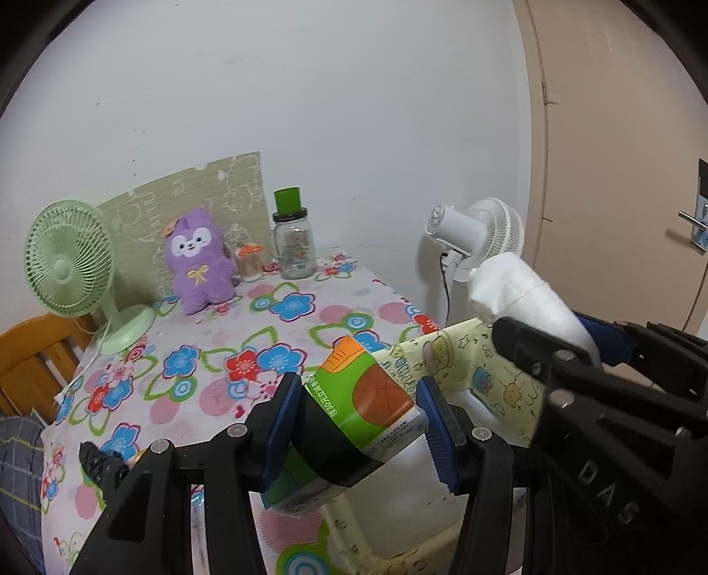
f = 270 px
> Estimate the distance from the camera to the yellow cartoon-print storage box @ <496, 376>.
23.5 cm
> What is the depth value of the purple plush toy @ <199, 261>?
47.0 cm
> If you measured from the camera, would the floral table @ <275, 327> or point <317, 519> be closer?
point <317, 519>
